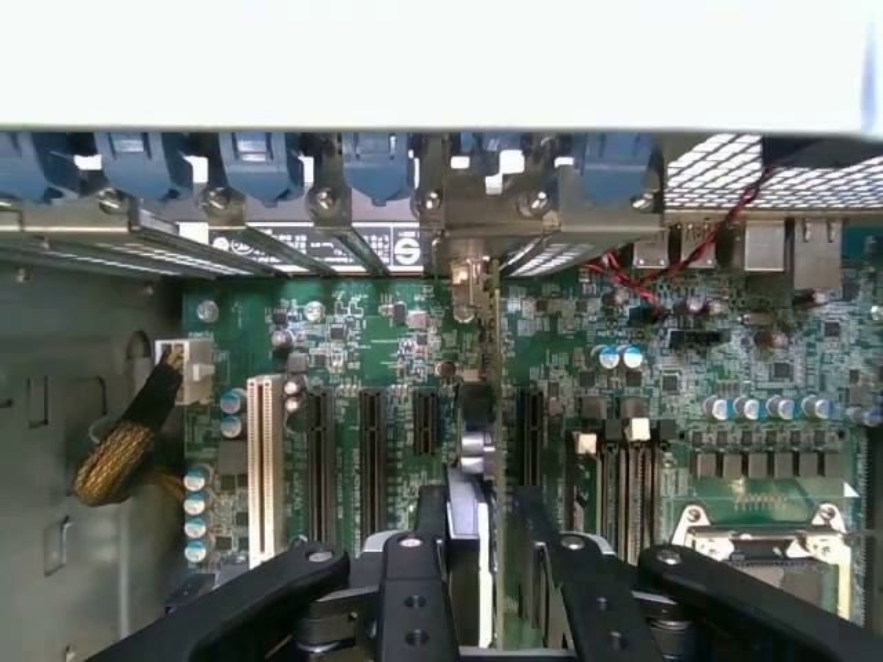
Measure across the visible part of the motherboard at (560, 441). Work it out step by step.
Actual size: about 27.3 cm
Opposite edges: (186, 441), (867, 441)
Size in pixels = 867 - 186 = 681 px
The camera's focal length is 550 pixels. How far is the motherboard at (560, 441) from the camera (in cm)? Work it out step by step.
Depth = focal length * actual size / size in pixels = 550 * 27.3 / 681 = 22.0 cm
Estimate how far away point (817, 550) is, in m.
0.215
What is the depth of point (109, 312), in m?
0.177
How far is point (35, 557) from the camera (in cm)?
14.4
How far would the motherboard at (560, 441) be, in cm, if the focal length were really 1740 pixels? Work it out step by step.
Depth = focal length * actual size / size in pixels = 1740 * 27.3 / 681 = 69.8 cm
